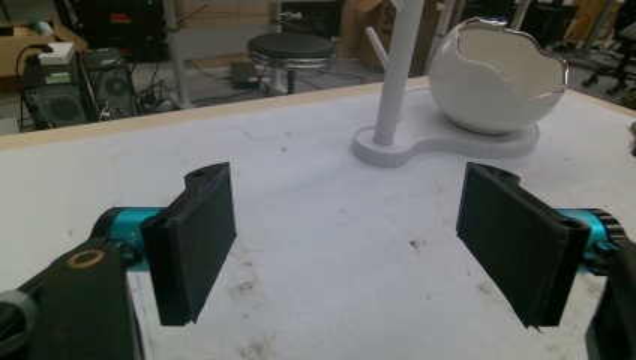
Question: the white bowl how wide
Reply in plain English.
Answer: Around 124 millimetres across.

Question: distance camera the white bowl
Reply in plain English.
Answer: 296 millimetres, roughly.

